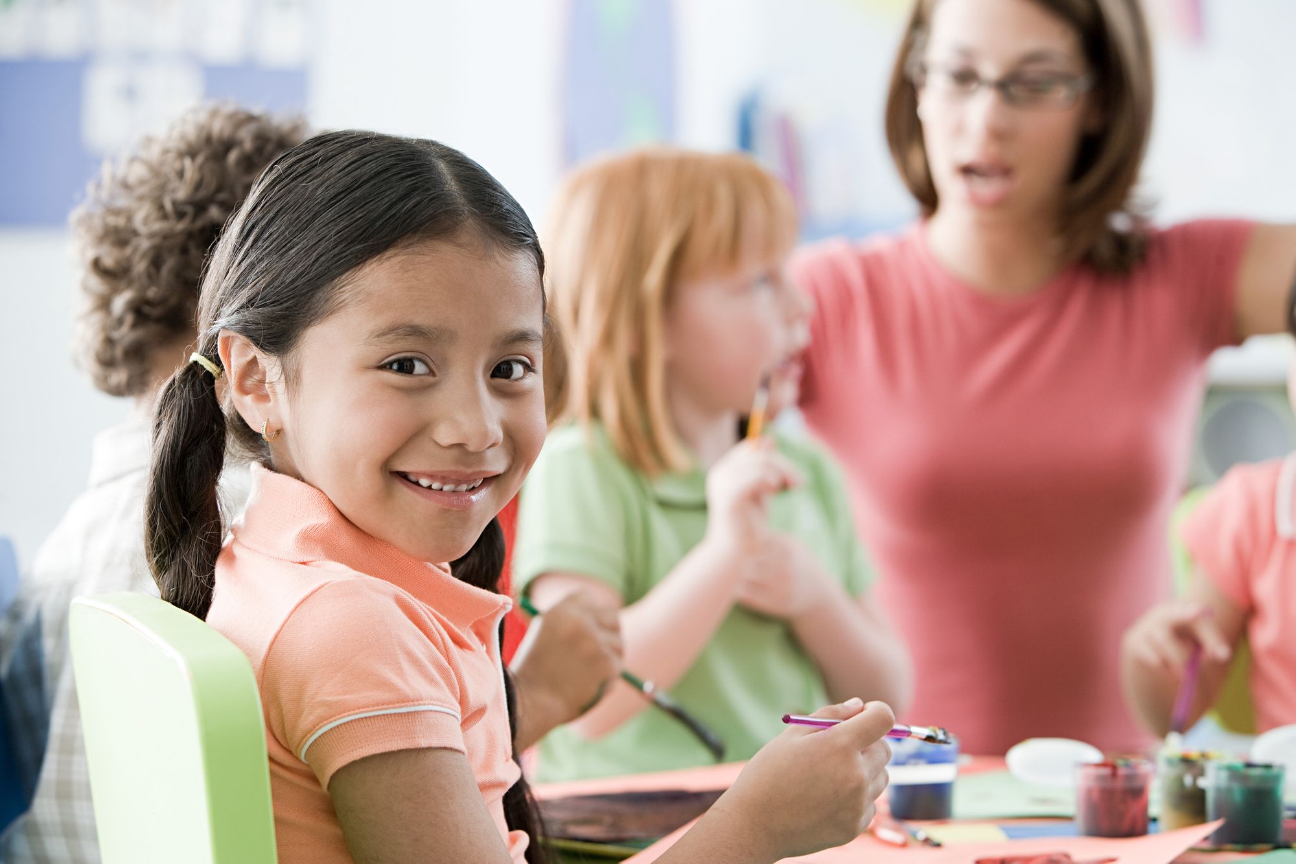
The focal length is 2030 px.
Verify: width of the child in green shirt at [684, 470] > 0.5 m?
=> Nope.
Next: the blue paint container at [921, 778] or the pink t-shirt at [1017, 462], which is closer to the camera? Tell me briefly.
=> It looks like the blue paint container is nearer.
how wide is the blue paint container at [921, 778], more than 0.06 m?
=> Nope.
What's the 3D distance the blue paint container at [921, 778] to the child in green shirt at [684, 470]? Tell me briefly.
=> Close to 0.43 m.
